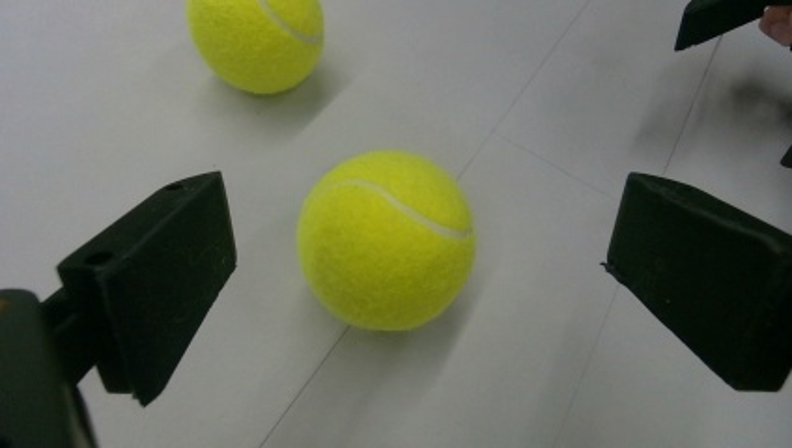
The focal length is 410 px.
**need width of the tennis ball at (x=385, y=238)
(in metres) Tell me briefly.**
The tennis ball at (x=385, y=238) is approximately 0.061 meters in width.

